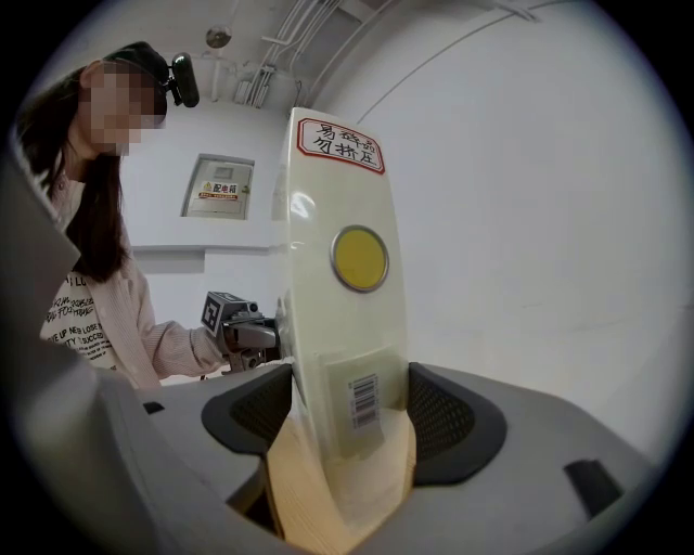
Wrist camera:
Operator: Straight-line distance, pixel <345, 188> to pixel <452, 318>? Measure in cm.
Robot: roughly 52.1 centimetres
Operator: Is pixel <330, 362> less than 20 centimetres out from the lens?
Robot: yes
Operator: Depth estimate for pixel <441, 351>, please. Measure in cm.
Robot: roughly 47.3 centimetres
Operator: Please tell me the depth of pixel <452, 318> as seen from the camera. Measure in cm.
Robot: roughly 44.9 centimetres
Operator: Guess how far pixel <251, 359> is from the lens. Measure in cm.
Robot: roughly 24.7 centimetres
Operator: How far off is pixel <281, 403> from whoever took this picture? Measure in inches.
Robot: roughly 2.8 inches
